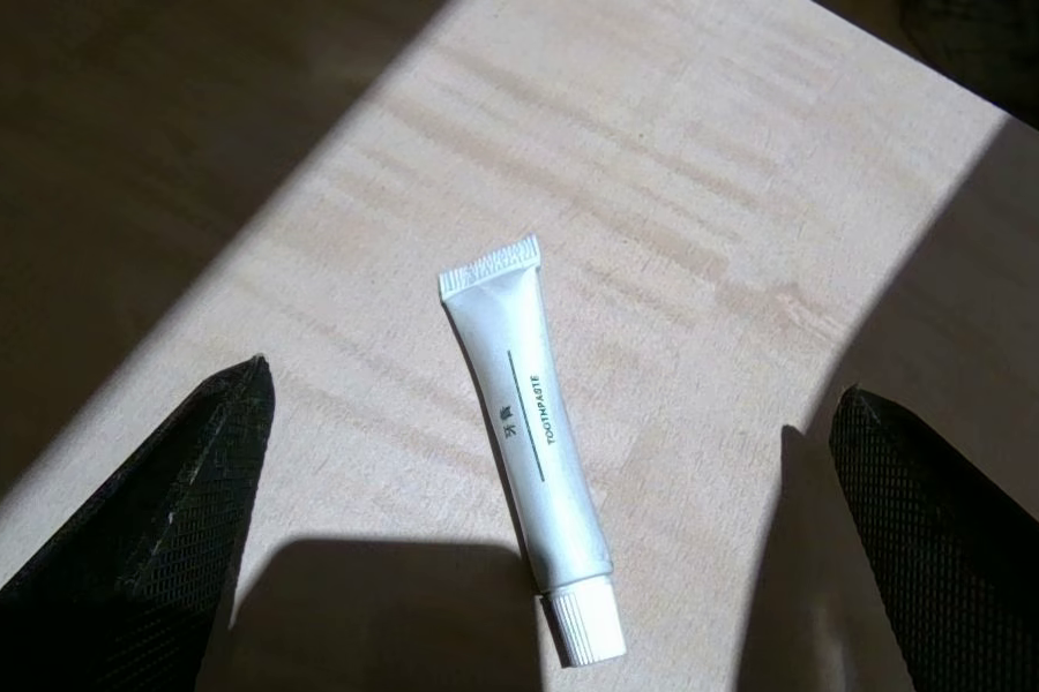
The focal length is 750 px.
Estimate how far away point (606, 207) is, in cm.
15.7
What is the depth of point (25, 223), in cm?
13.3
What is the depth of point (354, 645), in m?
0.12
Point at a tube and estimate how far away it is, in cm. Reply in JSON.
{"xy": [490, 290], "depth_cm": 13.8}
